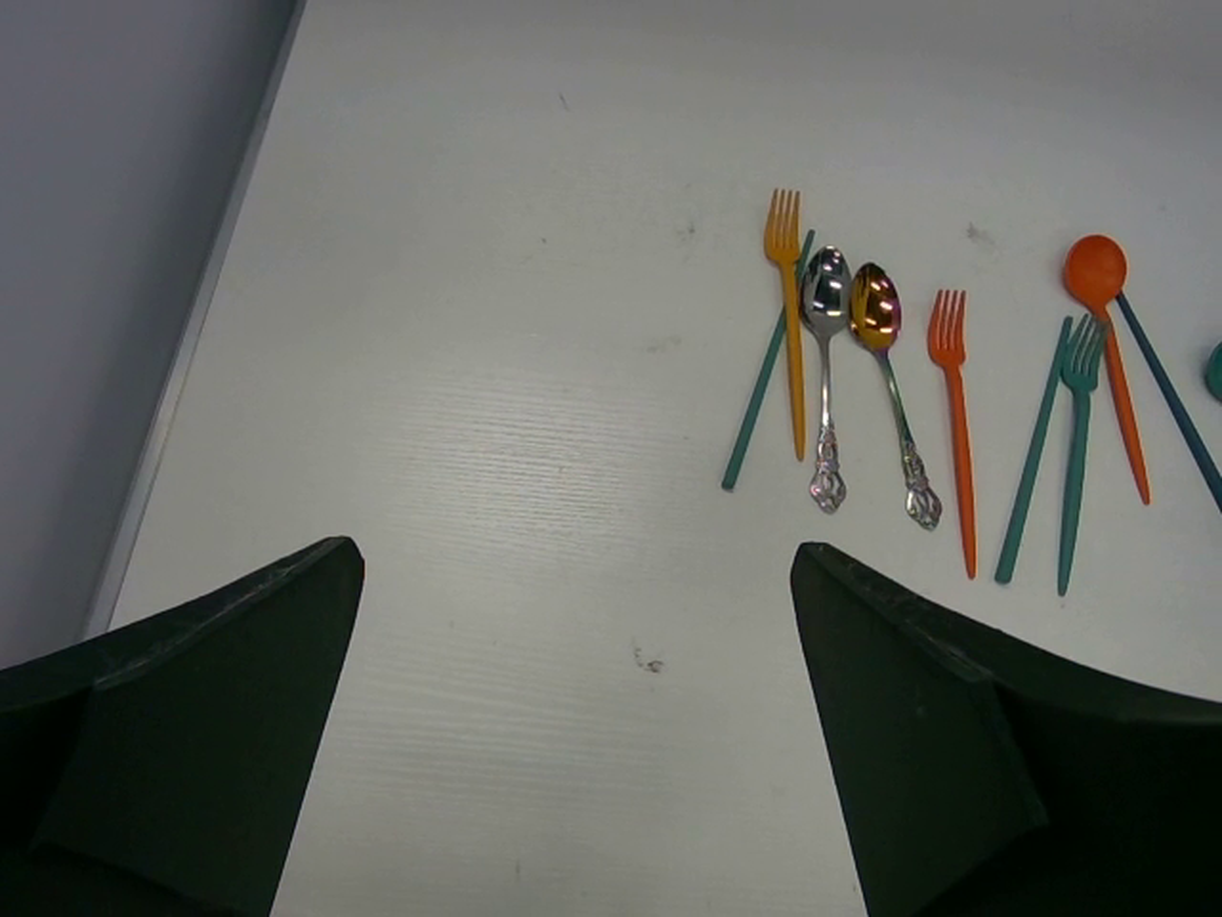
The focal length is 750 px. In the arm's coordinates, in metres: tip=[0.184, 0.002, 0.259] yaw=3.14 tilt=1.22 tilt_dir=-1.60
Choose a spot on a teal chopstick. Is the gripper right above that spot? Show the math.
Teal chopstick: pixel (753, 411)
Where the gripper would land: (565, 665)
Gap right in the image ≈ 0.107 m
Gap up in the image ≈ 0.145 m
Image right, in the arm's axes = (cos(yaw), sin(yaw)) = (cos(3.14), sin(3.14)) = (-1.000, 0.002)
Image up, in the arm's axes = (-sin(yaw), cos(yaw)) = (-0.002, -1.000)
Move = gap right * image right + gap up * image up = 0.107 * (-1.000, 0.002) + 0.145 * (-0.002, -1.000) = (-0.107, -0.145) m
Goal = tip + move = (0.184, 0.002) + (-0.107, -0.145) = (0.077, -0.143) m
Length of the move = sqrt((-0.107)^2 + (-0.145)^2) = 0.180 m
Lined up (within 0.02 m)? 0.180 >= 0.02, so no
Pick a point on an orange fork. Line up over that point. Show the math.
Orange fork: pixel (785, 287)
Where the gripper would land: (565, 665)
Gap right in the image ≈ 0.133 m
Gap up in the image ≈ 0.228 m
Image right, in the arm's axes = (cos(yaw), sin(yaw)) = (cos(3.14), sin(3.14)) = (-1.000, 0.002)
Image up, in the arm's axes = (-sin(yaw), cos(yaw)) = (-0.002, -1.000)
Move = gap right * image right + gap up * image up = 0.133 * (-1.000, 0.002) + 0.228 * (-0.002, -1.000) = (-0.133, -0.228) m
Goal = tip + move = (0.184, 0.002) + (-0.133, -0.228) = (0.051, -0.226) m
Length of the move = sqrt((-0.133)^2 + (-0.228)^2) = 0.264 m
Already lined up (within 0.02 m)? 0.264 >= 0.02, so no
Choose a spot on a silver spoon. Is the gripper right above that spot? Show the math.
Silver spoon: pixel (825, 325)
Where the gripper would land: (565, 665)
Gap right in the image ≈ 0.154 m
Gap up in the image ≈ 0.199 m
Image right, in the arm's axes = (cos(yaw), sin(yaw)) = (cos(3.14), sin(3.14)) = (-1.000, 0.002)
Image up, in the arm's axes = (-sin(yaw), cos(yaw)) = (-0.002, -1.000)
Move = gap right * image right + gap up * image up = 0.154 * (-1.000, 0.002) + 0.199 * (-0.002, -1.000) = (-0.154, -0.199) m
Goal = tip + move = (0.184, 0.002) + (-0.154, -0.199) = (0.030, -0.197) m
Length of the move = sqrt((-0.154)^2 + (-0.199)^2) = 0.252 m
Lined up (within 0.02 m)? 0.252 >= 0.02, so no
